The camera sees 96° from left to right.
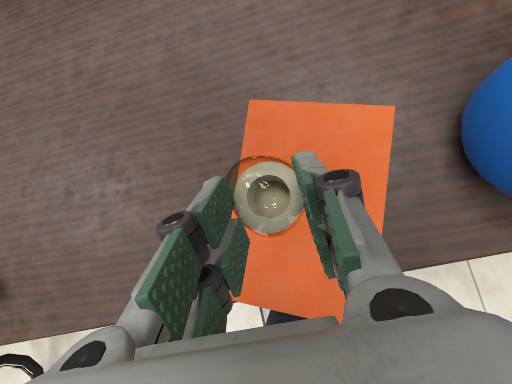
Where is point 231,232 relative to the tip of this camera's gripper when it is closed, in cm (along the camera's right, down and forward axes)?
(-2.1, 1.0, 0.6)

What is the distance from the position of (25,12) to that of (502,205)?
1354 millimetres

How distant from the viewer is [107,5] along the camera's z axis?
66.9cm

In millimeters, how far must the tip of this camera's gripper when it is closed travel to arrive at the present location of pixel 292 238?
230

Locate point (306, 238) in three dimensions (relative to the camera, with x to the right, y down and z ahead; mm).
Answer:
(74, 68, 342)

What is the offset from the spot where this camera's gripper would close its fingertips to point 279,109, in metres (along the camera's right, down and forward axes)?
(0.030, -0.144, 0.242)

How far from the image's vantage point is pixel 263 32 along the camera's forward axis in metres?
0.56

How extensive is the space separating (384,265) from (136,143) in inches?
26.11

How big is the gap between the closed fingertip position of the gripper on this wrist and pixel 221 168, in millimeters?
437

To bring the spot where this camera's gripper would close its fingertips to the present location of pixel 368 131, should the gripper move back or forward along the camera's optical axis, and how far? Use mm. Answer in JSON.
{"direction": "forward", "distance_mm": 212}

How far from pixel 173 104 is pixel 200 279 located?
1.923 ft

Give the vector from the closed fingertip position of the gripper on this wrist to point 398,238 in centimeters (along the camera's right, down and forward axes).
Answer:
(27.5, 7.9, 33.4)

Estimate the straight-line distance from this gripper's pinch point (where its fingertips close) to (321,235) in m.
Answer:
0.03

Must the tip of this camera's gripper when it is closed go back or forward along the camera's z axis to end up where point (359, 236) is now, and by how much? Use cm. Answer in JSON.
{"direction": "back", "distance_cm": 7.5}

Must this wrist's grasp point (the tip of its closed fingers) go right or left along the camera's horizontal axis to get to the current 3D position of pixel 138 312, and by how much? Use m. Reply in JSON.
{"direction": "left", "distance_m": 0.037}

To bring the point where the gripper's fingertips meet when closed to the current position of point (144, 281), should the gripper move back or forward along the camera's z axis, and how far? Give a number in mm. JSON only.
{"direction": "back", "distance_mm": 65}

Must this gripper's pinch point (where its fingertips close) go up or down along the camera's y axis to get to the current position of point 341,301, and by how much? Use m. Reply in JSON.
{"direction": "down", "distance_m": 0.139}

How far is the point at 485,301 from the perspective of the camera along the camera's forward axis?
1246 mm

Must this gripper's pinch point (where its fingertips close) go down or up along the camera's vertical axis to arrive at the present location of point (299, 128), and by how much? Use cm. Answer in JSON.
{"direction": "up", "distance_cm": 11.2}

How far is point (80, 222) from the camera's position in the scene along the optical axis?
0.61 meters
